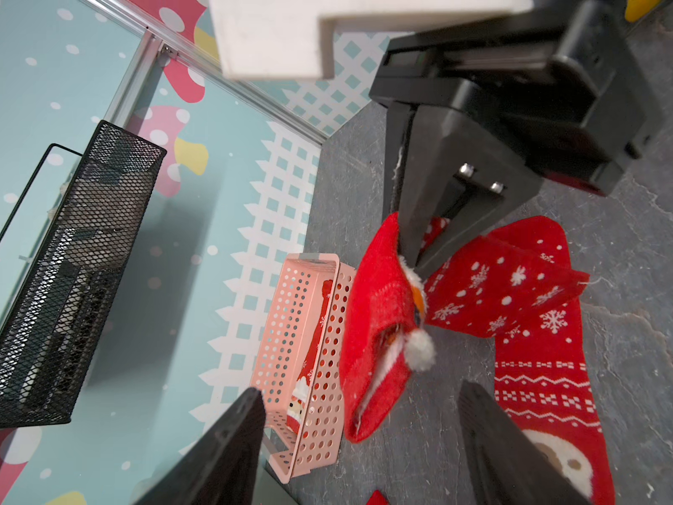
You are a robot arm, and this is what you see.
What's the depth to the spot at <501, 305> (m)? 0.199 m
depth of the spot at <616, 344>
Answer in m. 0.210 m
Find the distance between the spot at <213, 426> and the camera. Answer in m. 0.079 m
What's the distance to the spot at <373, 437> from the camera position (m)? 0.386 m
